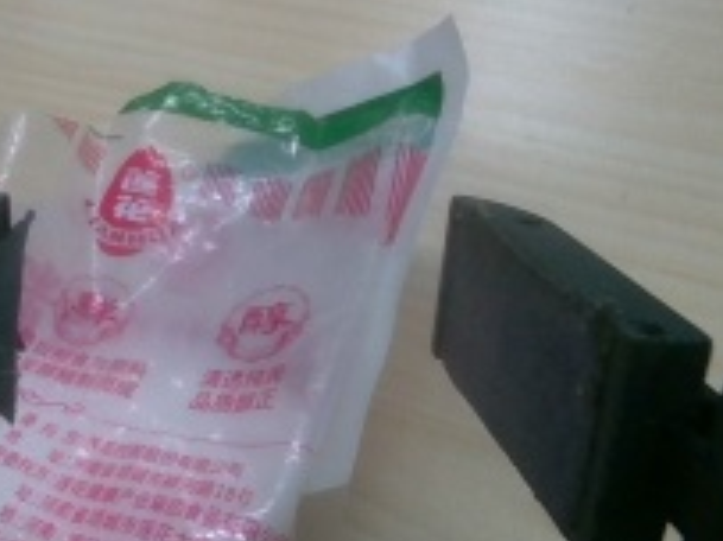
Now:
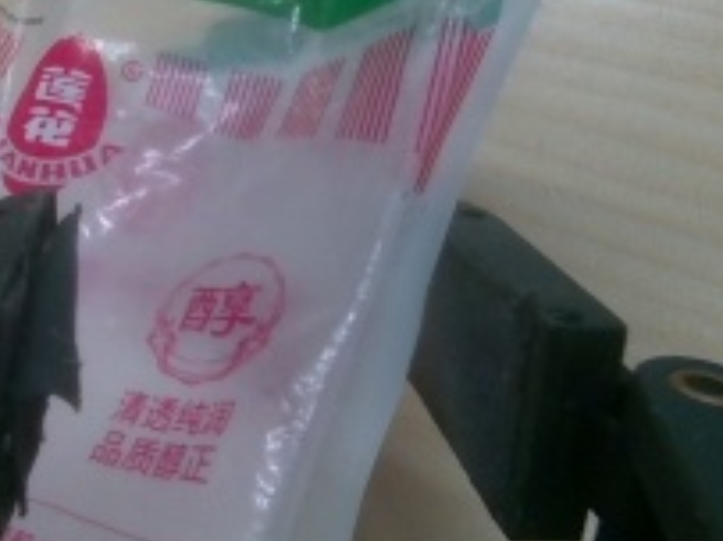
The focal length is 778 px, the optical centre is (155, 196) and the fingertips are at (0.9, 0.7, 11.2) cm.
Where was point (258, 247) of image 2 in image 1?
[288, 281]
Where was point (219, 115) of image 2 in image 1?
[251, 203]
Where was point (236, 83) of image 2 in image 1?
[261, 182]
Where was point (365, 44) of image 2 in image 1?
[348, 159]
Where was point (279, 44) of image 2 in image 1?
[288, 158]
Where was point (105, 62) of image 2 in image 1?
[170, 165]
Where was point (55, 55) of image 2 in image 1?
[134, 160]
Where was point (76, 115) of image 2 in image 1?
[151, 201]
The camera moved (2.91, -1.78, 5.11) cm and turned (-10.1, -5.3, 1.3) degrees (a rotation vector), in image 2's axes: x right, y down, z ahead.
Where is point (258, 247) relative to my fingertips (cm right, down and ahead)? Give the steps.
Same point in image 1: (288, 281)
Lens distortion: small
Corrected for the turn = (288, 281) rotated by (10.1, 5.3, -1.3) degrees = (363, 140)
Disparity in y = 140 - 247 = -107 px
Pixels from centre = 140 - 196 = -56 px
Depth = (focal length × move down - pixels from centre × move ahead) / disparity = (778 × (-1.78) - (-56) × 5.11) / (-107) = (-1384.84 - (-286.16)) / (-107) = -1098.68 / (-107) = 10.3 cm
Right of the camera = (x - centre x) × depth / focal length = (258 - 155) × 10.3 / 778 = 1.4 cm
Down from the camera = (y - centre y) × depth / focal length = (247 - 196) × 10.3 / 778 = 0.7 cm
Offset = (right, down, depth) - fingertips = (1.4, 0.7, 10.3) - (0.9, 0.7, 11.2) = (0.5, 0.0, -0.9) cm
Would the fingertips close on that exact spot? yes
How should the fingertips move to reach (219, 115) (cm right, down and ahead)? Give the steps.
Same point in image 1: (251, 203)
Lens distortion: small
Corrected for the turn = (251, 203) rotated by (10.1, 5.3, -1.3) degrees = (326, 60)
Disparity in x = 326 - 219 = 107 px
Pixels from centre = 326 - 155 = 171 px
Depth = (focal length × move right - pixels from centre × move ahead) / disparity = (778 × 2.91 - 171 × 5.11) / 107 = (2263.98 - 873.81) / 107 = 1390.17 / 107 = 13.0 cm
Right of the camera = (x - centre x) × depth / focal length = (219 - 155) × 13.0 / 778 = 1.1 cm
Down from the camera = (y - centre y) × depth / focal length = (115 - 196) × 13.0 / 778 = -1.4 cm
Offset = (right, down, depth) - fingertips = (1.1, -1.4, 13.0) - (0.9, 0.7, 11.2) = (0.2, -2.1, 1.8) cm
Would the fingertips close on that exact spot? no
